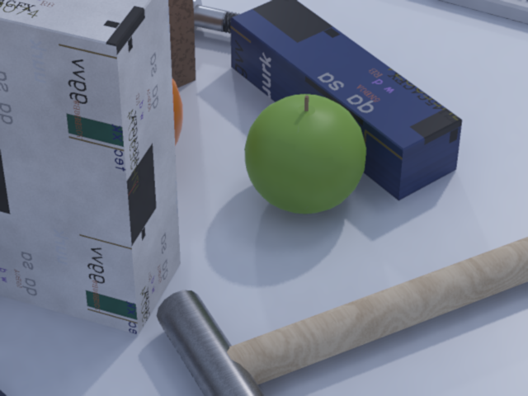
### What depth does the camera see the box at column 353, row 81 at?
936 mm

### How do the spot at column 280, row 154 and the spot at column 30, row 27 compare, which is closer to the camera?
the spot at column 30, row 27

### Depth of the spot at column 99, row 48 from the viewer?
700 mm

### I'd like the distance from the camera to the spot at column 440, row 140.
906 mm

